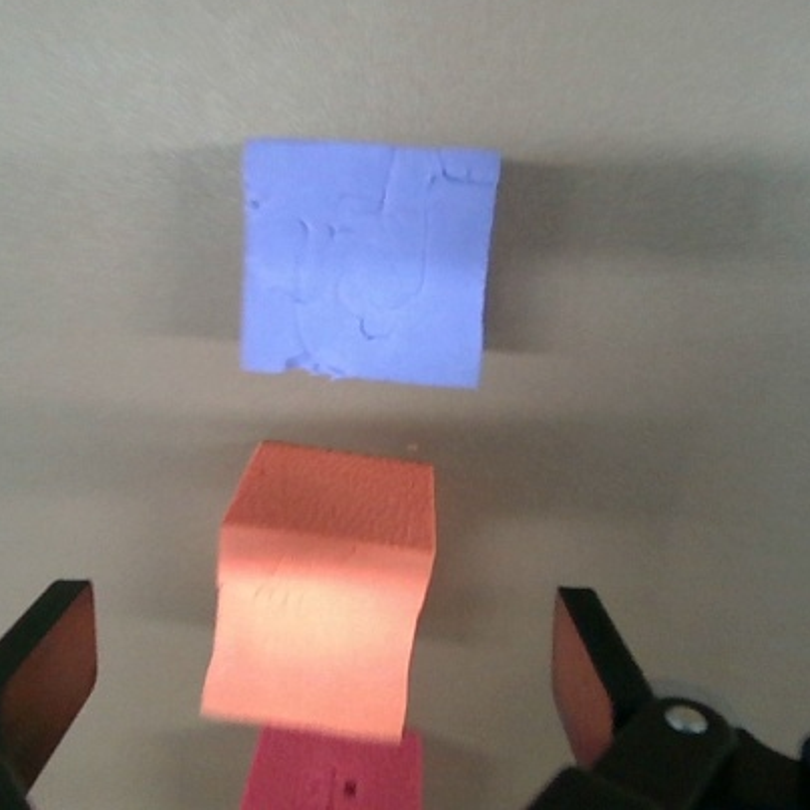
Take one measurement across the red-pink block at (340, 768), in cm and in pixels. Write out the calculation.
True size ≈ 6.1 cm
Endpoints: (250, 768), (423, 768)
Size in pixels = 423 − 250 = 173 px
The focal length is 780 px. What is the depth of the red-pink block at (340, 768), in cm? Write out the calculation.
Depth = focal length × true size / size in pixels = 780 × 6.1 / 173 = 27.5 cm
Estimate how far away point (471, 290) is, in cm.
19.4
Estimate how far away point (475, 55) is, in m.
0.234
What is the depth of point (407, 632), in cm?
21.9
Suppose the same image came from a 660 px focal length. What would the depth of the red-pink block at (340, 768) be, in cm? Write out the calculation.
Depth = focal length × true size / size in pixels = 660 × 6.1 / 173 = 23.3 cm
